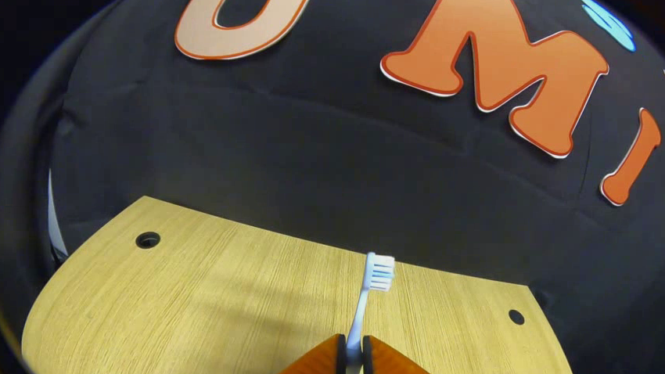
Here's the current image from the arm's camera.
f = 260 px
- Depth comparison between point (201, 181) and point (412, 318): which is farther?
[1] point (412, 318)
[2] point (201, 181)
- [2]
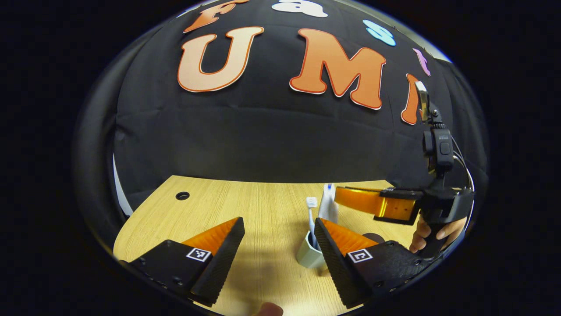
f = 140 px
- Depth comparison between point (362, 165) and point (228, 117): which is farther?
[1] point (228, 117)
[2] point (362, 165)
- [2]
